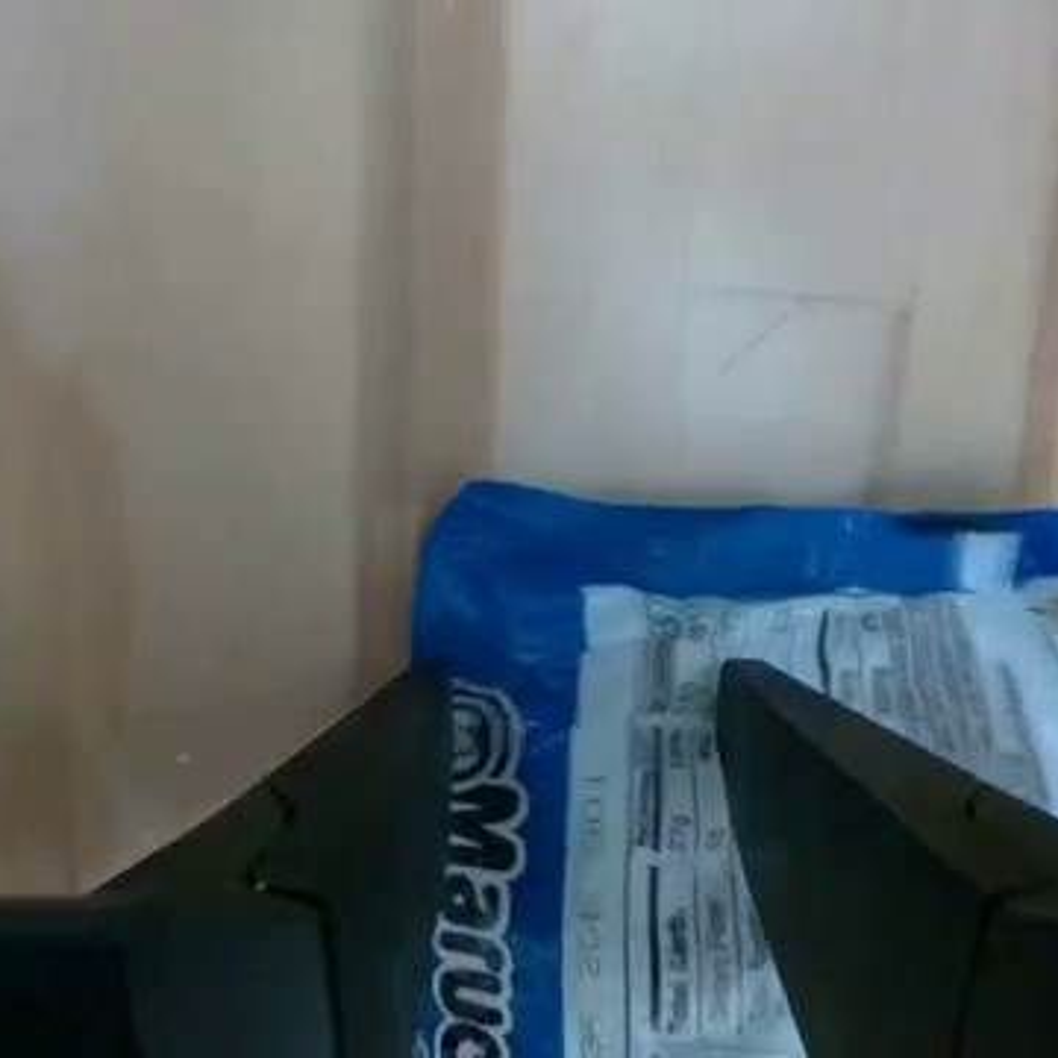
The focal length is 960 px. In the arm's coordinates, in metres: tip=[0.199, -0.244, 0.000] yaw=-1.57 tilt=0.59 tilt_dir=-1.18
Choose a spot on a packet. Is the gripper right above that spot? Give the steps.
Packet: pixel (912, 665)
Where the gripper would land: (599, 704)
Error right in the picture ≈ 0.036 m
Error up in the picture ≈ 0.003 m
Picture right, in the arm's axes = (cos(yaw), sin(yaw)) = (cos(-1.57), sin(-1.57)) = (0.001, -1.000)
Picture up, in the arm's axes = (-sin(yaw), cos(yaw)) = (1.000, 0.001)
Move = error right × picture right + error up × picture up = 0.036 × (0.001, -1.000) + 0.003 × (1.000, 0.001) = (0.003, -0.036) m
Goal = tip + move = (0.199, -0.244) + (0.003, -0.036) = (0.202, -0.280) m
Distance to move = √(0.003² + (-0.036)²) = 0.036 m
Lined up (within 0.02 m)? 0.036 ≥ 0.02, so no
